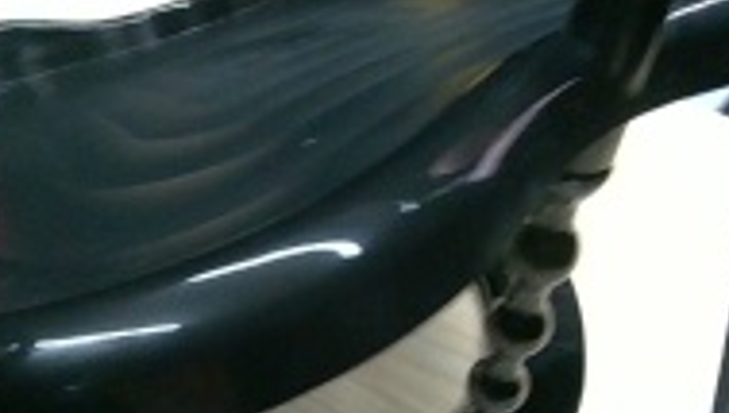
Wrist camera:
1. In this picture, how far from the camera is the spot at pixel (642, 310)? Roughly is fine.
Somewhere near 40 cm.
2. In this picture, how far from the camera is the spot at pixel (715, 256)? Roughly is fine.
Somewhere near 43 cm.
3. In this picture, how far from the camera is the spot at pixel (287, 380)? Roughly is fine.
Somewhere near 10 cm.
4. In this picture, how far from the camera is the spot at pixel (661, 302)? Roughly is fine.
Somewhere near 40 cm.
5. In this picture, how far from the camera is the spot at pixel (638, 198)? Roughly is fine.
Somewhere near 45 cm.
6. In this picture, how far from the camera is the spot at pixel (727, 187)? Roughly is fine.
Somewhere near 46 cm.
